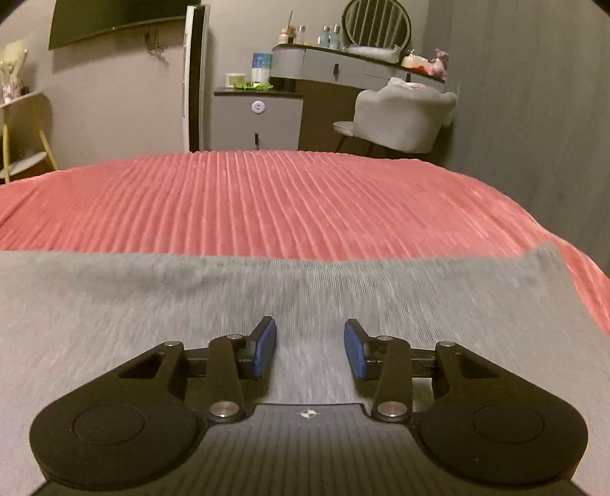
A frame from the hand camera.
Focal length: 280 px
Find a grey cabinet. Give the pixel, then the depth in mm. (x=257, y=118), 1205 millimeters
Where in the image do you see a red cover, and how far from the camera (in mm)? (x=267, y=202), 288 millimeters
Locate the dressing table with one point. (x=343, y=65)
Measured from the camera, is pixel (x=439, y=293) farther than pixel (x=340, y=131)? no
